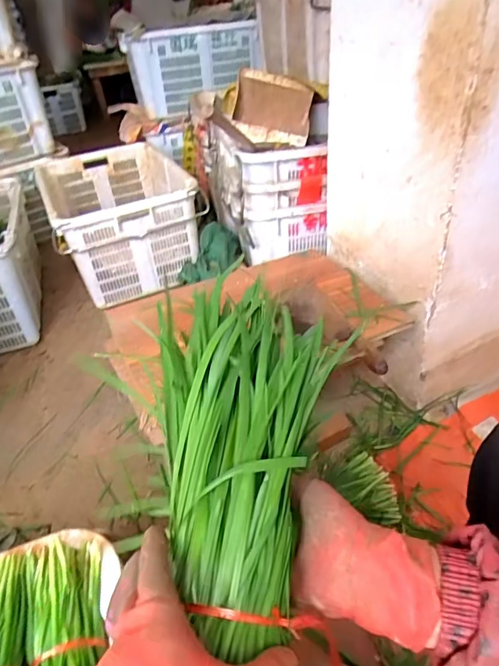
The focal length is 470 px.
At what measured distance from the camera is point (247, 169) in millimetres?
1179

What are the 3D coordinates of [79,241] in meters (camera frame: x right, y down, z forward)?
(-0.498, -0.269, 1.375)

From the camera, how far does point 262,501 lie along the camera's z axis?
30.7 centimetres

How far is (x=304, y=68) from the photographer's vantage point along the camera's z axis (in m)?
1.561

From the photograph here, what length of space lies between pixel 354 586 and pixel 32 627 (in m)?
0.344

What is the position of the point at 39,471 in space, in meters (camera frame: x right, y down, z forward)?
(-0.475, 0.314, 1.061)

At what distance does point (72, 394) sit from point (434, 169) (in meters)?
1.002

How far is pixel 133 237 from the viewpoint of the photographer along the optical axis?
56.22 inches

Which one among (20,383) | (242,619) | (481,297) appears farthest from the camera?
(20,383)

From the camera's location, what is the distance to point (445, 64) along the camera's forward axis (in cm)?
72.8

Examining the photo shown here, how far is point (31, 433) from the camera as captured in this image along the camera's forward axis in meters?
1.157

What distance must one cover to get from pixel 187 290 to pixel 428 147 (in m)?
0.547

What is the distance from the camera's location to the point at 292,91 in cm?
138.8

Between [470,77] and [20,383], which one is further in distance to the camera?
[20,383]

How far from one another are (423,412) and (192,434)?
2.805 feet

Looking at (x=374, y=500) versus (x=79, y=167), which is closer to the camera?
(x=374, y=500)

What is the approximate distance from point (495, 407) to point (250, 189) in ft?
2.570

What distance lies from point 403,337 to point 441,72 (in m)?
0.524

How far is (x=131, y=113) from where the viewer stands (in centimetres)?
217.7

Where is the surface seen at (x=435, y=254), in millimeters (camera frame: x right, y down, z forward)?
(349, -147, 878)

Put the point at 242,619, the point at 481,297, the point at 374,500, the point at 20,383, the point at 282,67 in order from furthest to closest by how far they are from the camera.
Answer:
the point at 282,67 > the point at 20,383 > the point at 481,297 > the point at 374,500 > the point at 242,619

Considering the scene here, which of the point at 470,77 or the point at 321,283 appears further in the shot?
the point at 321,283

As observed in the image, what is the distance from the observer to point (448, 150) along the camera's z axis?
0.772 metres
